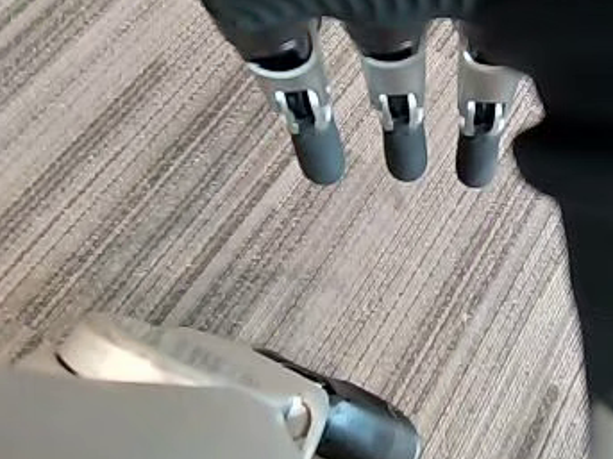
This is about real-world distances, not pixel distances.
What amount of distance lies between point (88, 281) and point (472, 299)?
0.339 meters

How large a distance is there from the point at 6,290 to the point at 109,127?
16.0 cm

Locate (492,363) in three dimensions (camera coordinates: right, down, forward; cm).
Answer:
(17.4, 12.7, 48.9)

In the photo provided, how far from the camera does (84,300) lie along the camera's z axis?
502 mm

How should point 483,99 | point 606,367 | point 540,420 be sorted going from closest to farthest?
point 606,367 < point 483,99 < point 540,420

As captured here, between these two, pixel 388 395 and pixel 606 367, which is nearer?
pixel 606 367

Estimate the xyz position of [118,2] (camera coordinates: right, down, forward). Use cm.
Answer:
(-17.7, -22.1, 56.7)

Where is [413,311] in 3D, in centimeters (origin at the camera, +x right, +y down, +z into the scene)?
(10.1, 7.8, 50.3)

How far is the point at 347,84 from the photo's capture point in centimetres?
55.5

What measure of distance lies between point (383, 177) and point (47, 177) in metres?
0.296

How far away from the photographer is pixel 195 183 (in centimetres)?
52.9

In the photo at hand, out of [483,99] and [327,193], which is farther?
[327,193]

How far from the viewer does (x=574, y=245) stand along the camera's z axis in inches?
2.21

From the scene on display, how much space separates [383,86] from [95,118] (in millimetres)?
444

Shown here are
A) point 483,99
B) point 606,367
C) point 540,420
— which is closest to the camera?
point 606,367

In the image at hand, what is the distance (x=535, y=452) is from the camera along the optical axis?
470 millimetres

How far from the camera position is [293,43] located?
4.74 inches

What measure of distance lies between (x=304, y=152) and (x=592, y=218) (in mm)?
132

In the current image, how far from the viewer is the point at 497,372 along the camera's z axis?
1.599 feet

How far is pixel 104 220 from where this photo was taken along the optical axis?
520mm

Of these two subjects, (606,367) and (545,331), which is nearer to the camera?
(606,367)

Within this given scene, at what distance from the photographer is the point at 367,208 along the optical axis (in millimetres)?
525
